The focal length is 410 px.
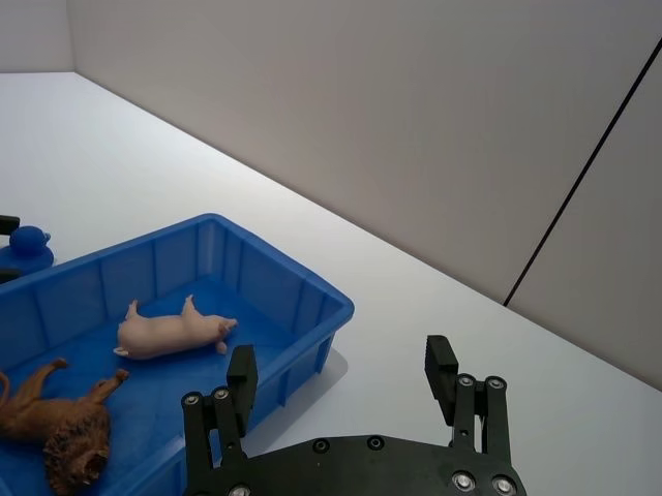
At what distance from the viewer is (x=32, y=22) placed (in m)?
0.777

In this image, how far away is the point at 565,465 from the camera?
32.7cm

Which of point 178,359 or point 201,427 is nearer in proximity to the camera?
point 201,427

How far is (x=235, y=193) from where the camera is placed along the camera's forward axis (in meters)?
0.588

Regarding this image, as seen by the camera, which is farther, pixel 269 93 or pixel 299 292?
pixel 269 93

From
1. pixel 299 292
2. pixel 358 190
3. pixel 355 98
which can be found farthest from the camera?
pixel 358 190

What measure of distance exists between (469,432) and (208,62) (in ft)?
2.230

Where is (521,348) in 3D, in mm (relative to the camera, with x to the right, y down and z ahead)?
(208, 108, 436)

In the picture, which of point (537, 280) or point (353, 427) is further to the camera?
point (537, 280)

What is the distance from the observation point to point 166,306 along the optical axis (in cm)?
37.5

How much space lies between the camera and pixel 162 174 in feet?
1.948

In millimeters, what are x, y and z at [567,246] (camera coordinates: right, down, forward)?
(258, -2, 437)

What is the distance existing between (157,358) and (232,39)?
19.39 inches

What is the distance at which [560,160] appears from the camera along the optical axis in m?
0.414

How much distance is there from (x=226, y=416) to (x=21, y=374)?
0.789 feet

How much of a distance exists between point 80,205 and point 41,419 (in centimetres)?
32.8

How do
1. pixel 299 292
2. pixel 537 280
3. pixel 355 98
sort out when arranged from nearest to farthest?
1. pixel 299 292
2. pixel 537 280
3. pixel 355 98

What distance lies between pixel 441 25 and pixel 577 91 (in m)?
0.157

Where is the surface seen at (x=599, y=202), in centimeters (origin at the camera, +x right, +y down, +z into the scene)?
(27.2, -4.7, 40.6)

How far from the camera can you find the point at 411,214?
536mm

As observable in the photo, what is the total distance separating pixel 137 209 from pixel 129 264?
0.651ft

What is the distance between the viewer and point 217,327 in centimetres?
34.1

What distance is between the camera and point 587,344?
1.507 feet
